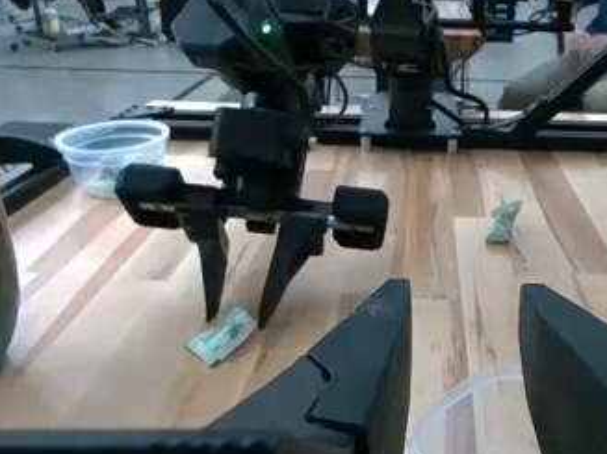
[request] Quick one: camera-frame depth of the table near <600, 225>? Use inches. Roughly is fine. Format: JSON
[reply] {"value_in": 21}
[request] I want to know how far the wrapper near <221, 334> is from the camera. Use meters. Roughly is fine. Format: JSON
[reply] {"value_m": 0.41}
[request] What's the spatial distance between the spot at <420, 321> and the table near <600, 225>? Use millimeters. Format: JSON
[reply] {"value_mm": 233}
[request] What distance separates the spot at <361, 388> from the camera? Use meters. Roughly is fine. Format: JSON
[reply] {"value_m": 0.07}
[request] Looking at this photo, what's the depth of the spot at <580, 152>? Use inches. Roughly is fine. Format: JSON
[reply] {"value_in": 27}
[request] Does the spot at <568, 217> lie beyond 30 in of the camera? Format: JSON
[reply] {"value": false}
